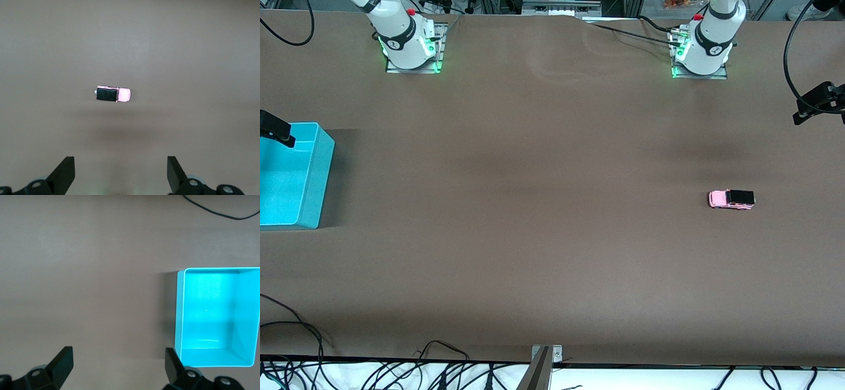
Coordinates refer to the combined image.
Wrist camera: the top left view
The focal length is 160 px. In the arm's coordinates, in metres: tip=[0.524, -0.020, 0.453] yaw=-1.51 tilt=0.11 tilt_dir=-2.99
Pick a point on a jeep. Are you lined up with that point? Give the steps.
Jeep: pixel (113, 94)
Spot straight below the gripper: (127, 93)
Gap right in the image ≈ -0.050 m
Gap up in the image ≈ -0.002 m
Image right, in the arm's axes = (cos(yaw), sin(yaw)) = (cos(-1.51), sin(-1.51)) = (0.061, -0.998)
Image up, in the arm's axes = (-sin(yaw), cos(yaw)) = (0.998, 0.061)
Move = gap right * image right + gap up * image up = -0.050 * (0.061, -0.998) + (-0.002) * (0.998, 0.061) = (-0.005, 0.050) m
Goal = tip + move = (0.524, -0.020) + (-0.005, 0.050) = (0.519, 0.030) m
Distance to move = sqrt((-0.005)^2 + 0.050^2) = 0.050 m
Lined up (within 0.02 m)? 0.050 >= 0.02, so no
